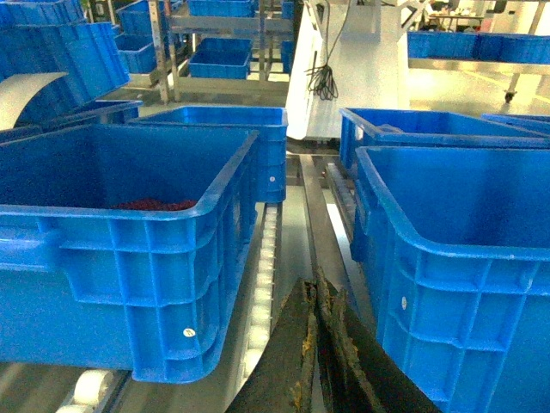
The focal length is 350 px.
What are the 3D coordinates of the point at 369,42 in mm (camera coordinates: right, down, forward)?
(318, -627, 1277)

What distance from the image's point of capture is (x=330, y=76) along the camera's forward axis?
1.289 meters

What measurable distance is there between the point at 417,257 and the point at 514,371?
0.410ft

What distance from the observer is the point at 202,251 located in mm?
274

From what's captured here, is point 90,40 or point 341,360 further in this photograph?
point 90,40

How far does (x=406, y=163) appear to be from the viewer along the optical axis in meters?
0.519

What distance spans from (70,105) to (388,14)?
1.089 meters

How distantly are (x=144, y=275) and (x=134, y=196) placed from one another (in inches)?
18.36

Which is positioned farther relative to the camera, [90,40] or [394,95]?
[394,95]

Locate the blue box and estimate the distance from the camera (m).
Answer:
(130, 257), 0.255 m

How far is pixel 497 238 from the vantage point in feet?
1.834

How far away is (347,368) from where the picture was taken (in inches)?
2.76

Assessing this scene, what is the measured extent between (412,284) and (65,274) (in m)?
0.255

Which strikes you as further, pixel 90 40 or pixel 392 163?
pixel 90 40

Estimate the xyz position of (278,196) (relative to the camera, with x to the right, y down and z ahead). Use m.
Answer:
(-0.011, -0.032, 0.725)

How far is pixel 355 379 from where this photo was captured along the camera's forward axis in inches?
2.61

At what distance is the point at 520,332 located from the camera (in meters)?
0.238

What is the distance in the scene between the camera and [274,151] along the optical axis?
2.253ft
